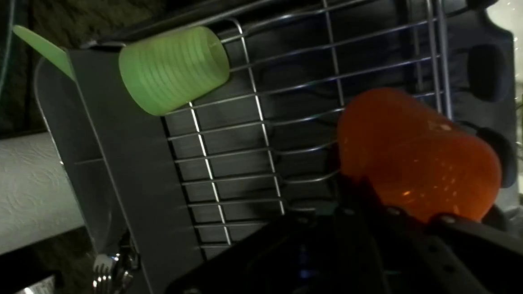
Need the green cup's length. Somewhere around 10.1 cm.
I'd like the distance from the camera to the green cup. That's 30.8 cm.
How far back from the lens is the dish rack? About 36.7 cm.
